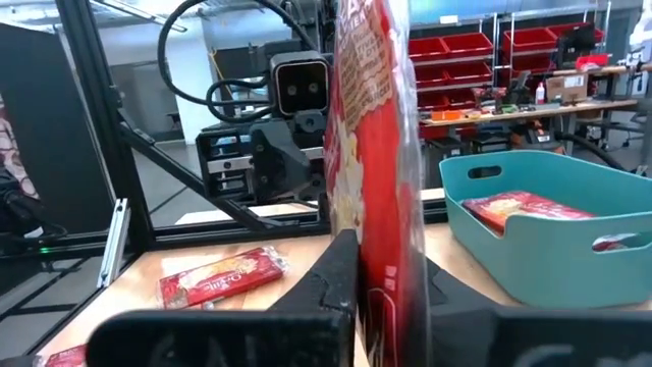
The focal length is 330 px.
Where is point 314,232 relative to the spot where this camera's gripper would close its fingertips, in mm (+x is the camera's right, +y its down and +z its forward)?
(-35, 68, 490)

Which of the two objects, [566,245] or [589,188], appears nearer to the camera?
[566,245]

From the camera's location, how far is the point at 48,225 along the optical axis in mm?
655

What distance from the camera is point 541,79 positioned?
3.165 m

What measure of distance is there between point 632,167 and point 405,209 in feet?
12.729

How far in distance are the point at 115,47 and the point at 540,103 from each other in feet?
17.148

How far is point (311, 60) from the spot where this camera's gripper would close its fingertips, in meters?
0.206

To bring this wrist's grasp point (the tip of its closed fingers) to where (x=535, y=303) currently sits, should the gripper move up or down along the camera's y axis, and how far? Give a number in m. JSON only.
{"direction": "down", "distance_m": 0.111}

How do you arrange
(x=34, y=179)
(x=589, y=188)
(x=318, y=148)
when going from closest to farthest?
(x=318, y=148) < (x=589, y=188) < (x=34, y=179)

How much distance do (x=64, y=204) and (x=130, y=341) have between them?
3140mm

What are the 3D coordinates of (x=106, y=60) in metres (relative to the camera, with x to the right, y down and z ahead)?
(-0.360, -0.202, 0.529)

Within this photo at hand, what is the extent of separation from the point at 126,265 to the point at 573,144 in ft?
11.539

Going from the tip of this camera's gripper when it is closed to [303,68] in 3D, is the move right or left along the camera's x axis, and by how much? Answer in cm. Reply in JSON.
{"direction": "left", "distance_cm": 3.1}

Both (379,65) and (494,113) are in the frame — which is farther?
(494,113)

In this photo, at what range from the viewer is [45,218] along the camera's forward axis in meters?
0.650

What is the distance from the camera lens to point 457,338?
0.046 meters

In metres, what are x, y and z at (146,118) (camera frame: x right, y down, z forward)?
(-2.694, -0.984, 4.840)

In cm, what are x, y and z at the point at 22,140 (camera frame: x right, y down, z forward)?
(-207.8, -30.6, 221.6)

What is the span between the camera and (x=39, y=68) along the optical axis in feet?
8.107

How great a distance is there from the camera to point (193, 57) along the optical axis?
185.78 inches

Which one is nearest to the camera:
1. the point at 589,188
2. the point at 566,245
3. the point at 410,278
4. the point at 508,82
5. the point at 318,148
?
the point at 410,278

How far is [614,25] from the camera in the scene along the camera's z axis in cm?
356.7

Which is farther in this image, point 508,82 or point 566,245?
point 508,82

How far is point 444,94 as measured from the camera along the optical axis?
360.3cm

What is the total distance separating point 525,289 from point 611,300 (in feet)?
0.274

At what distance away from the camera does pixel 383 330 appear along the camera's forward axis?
76 millimetres

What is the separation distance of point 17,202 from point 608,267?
89.2 cm
